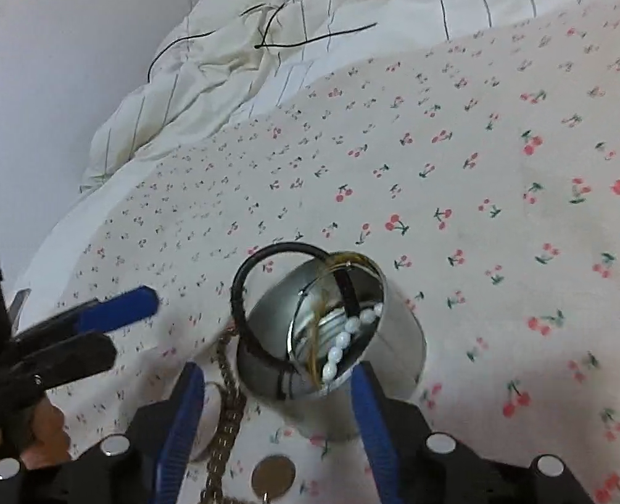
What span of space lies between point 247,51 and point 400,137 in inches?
18.87

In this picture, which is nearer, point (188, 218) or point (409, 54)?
point (409, 54)

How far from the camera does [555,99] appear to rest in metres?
0.180

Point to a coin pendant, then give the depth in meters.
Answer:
(272,474), 0.174 meters

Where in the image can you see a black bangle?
(269, 261)

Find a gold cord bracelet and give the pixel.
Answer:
(343,261)

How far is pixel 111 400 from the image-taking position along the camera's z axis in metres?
0.323

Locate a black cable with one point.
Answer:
(314,41)

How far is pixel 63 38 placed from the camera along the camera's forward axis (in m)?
0.641

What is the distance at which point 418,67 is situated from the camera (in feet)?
1.027

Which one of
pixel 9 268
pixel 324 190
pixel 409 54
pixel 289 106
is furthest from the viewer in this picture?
pixel 9 268

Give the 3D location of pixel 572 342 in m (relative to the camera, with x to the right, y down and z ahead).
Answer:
(0.104, 0.032, 0.123)

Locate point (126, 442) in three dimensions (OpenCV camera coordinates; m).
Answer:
(-0.047, 0.049, 0.082)

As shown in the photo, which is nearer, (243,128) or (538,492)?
(538,492)

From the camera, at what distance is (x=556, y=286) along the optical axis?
14.0 centimetres

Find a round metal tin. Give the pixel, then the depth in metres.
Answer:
(392, 353), 0.157 metres

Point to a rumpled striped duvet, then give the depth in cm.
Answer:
(337, 21), 49.7 cm

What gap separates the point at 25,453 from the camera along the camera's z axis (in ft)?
0.517

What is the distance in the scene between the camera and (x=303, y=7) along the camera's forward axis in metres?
0.557

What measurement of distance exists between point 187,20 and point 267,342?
75.1 centimetres

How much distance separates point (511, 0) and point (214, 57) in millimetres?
533

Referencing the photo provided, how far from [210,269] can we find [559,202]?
28.2 cm

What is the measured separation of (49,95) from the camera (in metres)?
0.634
